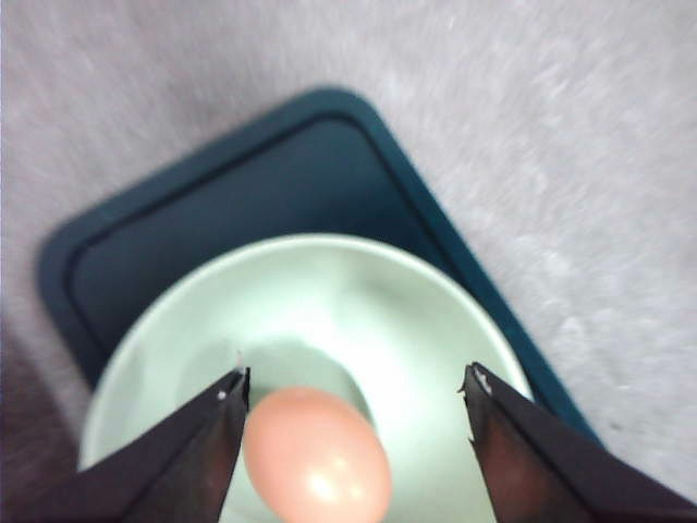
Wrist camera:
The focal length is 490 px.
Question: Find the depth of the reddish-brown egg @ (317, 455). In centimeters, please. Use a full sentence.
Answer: The z-distance from the camera to the reddish-brown egg @ (317, 455) is 16.4 cm.

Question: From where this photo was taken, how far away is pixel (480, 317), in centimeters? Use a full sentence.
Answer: The distance between the lens and pixel (480, 317) is 16.3 cm.

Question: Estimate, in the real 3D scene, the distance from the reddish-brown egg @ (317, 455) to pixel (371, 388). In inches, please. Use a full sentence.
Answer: The reddish-brown egg @ (317, 455) and pixel (371, 388) sit about 1.8 in from each other.

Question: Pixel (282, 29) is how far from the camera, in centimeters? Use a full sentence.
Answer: The distance from the camera to pixel (282, 29) is 24.6 cm.

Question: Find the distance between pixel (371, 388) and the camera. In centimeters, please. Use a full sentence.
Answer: Measured from the camera, pixel (371, 388) is 20.4 cm away.

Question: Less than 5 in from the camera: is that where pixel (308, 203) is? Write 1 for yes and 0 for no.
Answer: 0

